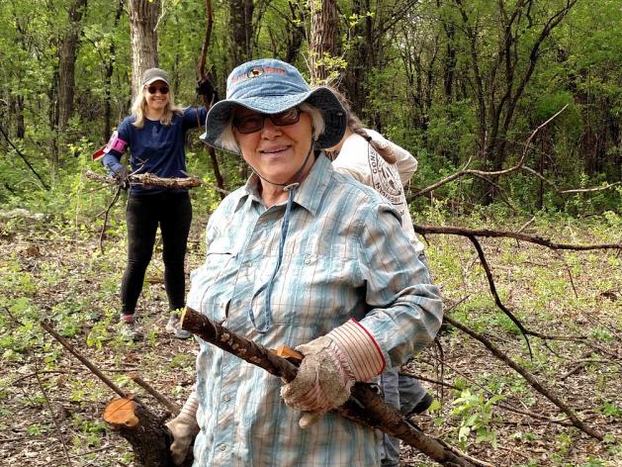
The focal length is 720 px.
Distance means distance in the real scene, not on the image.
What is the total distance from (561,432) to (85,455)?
9.15 ft

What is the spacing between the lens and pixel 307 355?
5.22ft

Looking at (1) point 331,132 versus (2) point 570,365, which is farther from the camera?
(2) point 570,365

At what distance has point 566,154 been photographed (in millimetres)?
20822

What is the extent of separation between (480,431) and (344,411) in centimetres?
233

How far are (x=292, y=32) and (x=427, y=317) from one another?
17.1 meters

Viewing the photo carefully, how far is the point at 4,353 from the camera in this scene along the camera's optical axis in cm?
580

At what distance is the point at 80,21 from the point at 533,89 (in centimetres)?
1153

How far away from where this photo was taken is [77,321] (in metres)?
6.65

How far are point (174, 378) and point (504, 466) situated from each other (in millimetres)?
2457

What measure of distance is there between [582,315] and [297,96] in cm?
605

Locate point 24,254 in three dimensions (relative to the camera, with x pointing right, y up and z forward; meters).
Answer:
(-3.51, -0.27, 9.61)

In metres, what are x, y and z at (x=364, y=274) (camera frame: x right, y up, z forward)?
(0.13, -0.10, 1.70)

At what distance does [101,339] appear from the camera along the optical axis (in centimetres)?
585

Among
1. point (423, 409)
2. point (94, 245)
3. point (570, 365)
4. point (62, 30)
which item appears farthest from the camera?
point (62, 30)

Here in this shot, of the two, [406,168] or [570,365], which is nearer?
[406,168]

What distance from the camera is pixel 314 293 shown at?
1.71m

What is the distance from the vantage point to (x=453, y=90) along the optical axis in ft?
67.8

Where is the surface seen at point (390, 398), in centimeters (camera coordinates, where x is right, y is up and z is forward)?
(28, -59, 255)

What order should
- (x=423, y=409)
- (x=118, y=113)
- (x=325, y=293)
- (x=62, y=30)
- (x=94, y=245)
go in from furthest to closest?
(x=118, y=113) > (x=62, y=30) > (x=94, y=245) > (x=423, y=409) > (x=325, y=293)

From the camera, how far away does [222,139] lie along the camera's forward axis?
2.04 meters

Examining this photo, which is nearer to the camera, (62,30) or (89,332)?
(89,332)

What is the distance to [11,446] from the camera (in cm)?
431
